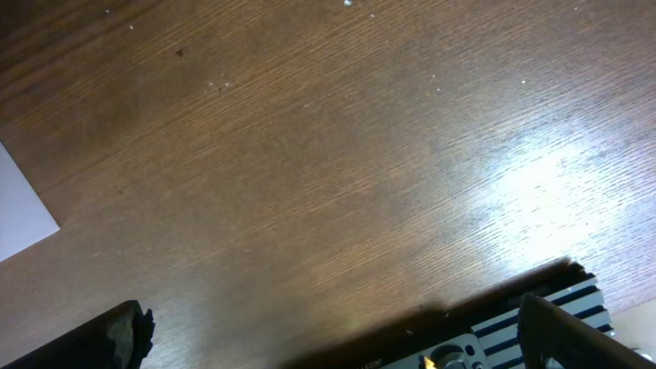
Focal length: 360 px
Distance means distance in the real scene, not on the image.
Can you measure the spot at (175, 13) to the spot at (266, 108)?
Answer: roughly 8.9 cm
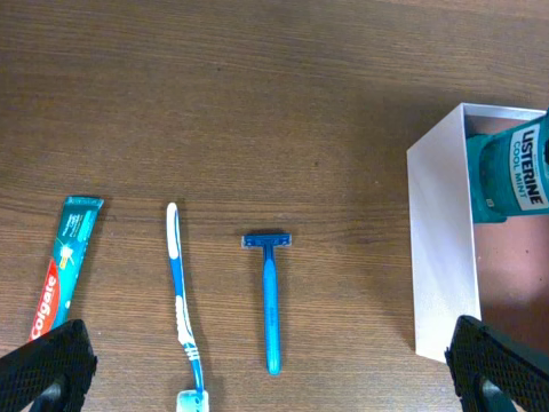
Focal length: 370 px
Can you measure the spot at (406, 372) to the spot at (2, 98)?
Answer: roughly 43.8 cm
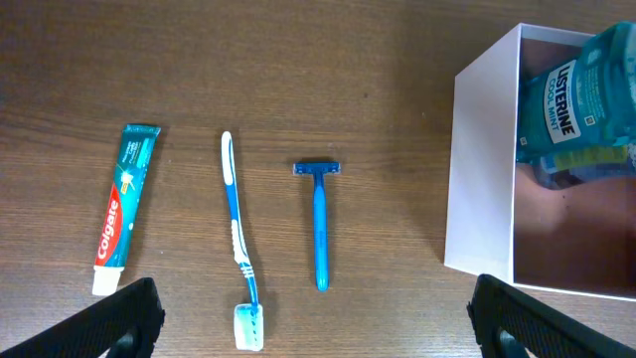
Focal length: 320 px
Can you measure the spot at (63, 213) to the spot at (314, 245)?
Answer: roughly 22.1 cm
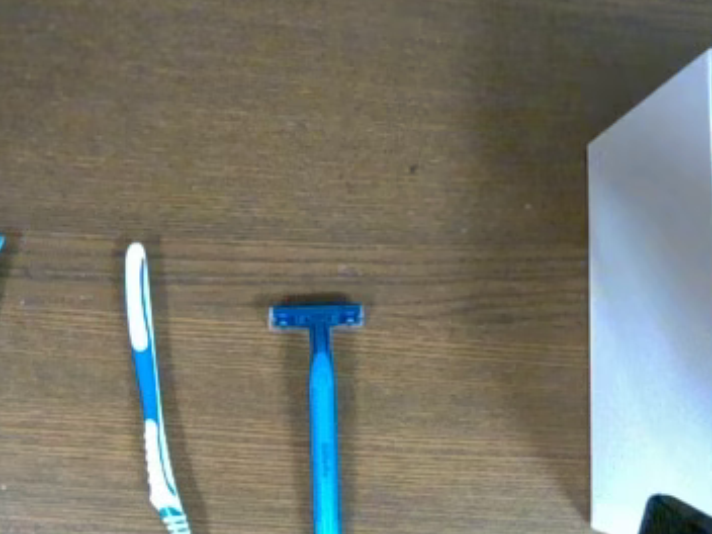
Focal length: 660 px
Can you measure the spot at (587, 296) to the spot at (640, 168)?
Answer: roughly 6.7 cm
